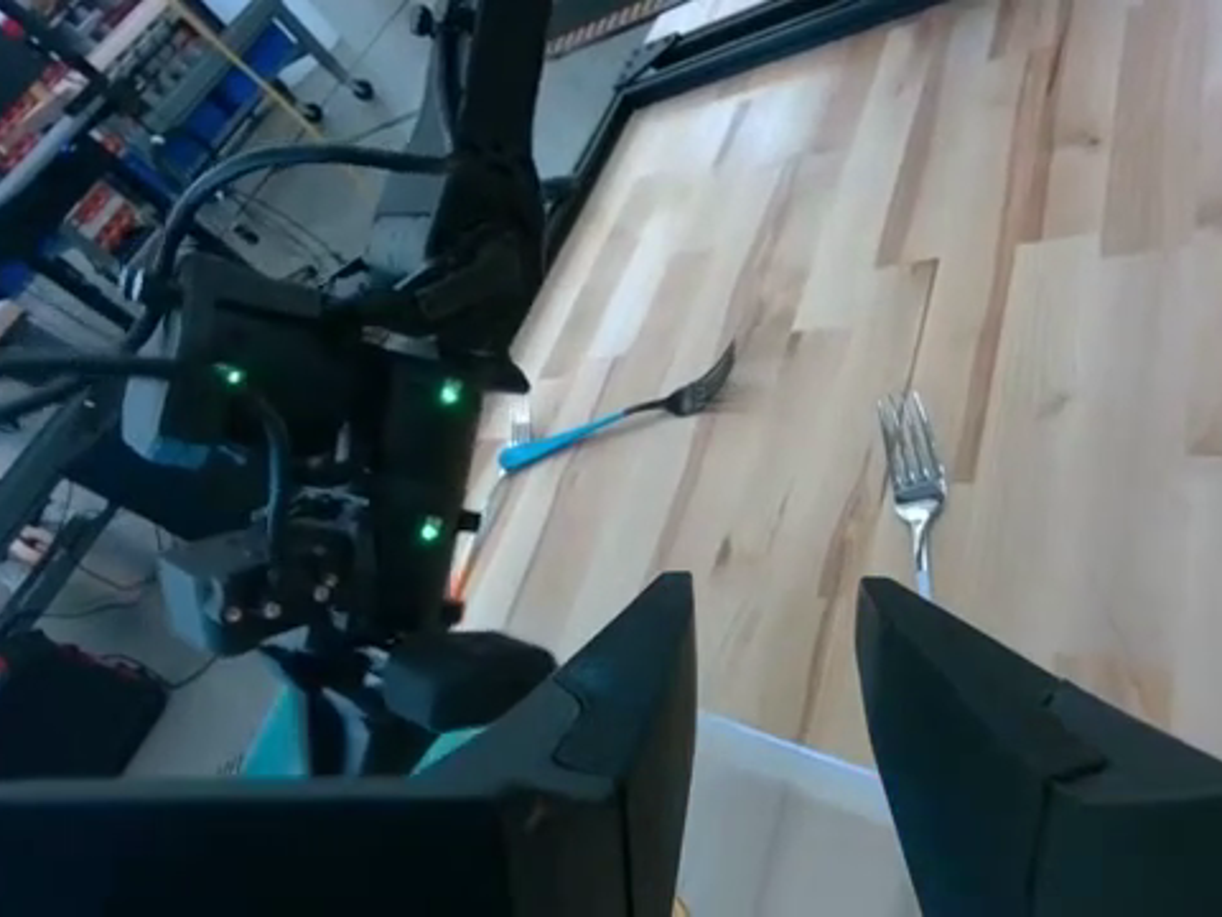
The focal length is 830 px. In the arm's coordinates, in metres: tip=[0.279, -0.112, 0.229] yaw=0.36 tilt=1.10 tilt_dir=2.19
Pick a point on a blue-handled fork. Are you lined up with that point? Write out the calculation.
Blue-handled fork: at (691, 398)
Where the gripper would land, going straight down: below the image
Offset right in the image ~ -0.143 m
Offset up in the image ~ 0.312 m
Image right, in the arm's axes = (cos(yaw), sin(yaw)) = (cos(0.36), sin(0.36)) = (0.936, 0.352)
Image up, in the arm's axes = (-sin(yaw), cos(yaw)) = (-0.352, 0.936)
Move = offset right * image right + offset up * image up = -0.143 * (0.936, 0.352) + 0.312 * (-0.352, 0.936) = (-0.244, 0.242) m
New position = tip + move = (0.279, -0.112) + (-0.244, 0.242) = (0.035, 0.130) m
Length of the move = sqrt((-0.244)**2 + 0.242**2) = 0.344 m
Lined up (within 0.02 m)? 0.344 >= 0.02, so no
